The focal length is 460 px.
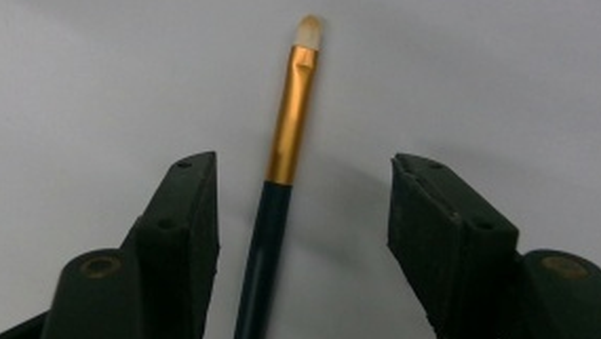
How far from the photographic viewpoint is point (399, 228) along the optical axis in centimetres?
9.3

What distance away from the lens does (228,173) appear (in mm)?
120

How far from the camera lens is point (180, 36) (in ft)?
0.391

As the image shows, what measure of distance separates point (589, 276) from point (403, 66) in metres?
0.068

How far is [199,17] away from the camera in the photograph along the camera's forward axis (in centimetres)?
11.9

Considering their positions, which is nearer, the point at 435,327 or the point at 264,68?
the point at 435,327

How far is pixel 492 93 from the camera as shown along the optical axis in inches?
4.70

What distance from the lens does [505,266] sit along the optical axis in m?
0.071

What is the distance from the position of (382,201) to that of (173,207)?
0.207ft

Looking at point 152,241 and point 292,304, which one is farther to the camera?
point 292,304

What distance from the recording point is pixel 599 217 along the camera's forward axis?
0.121 meters

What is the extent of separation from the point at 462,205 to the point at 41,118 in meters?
0.108

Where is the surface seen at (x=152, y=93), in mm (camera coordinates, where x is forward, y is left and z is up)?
(120, 40, 20)

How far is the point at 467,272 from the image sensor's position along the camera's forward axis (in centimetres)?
7.1

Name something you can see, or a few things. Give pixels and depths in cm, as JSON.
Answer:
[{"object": "thin paintbrush", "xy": [292, 121], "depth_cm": 11.3}]

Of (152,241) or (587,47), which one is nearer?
(152,241)

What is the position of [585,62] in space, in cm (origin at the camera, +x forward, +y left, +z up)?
(11.9, -7.1, 2.7)

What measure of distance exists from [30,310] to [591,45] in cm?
16.3
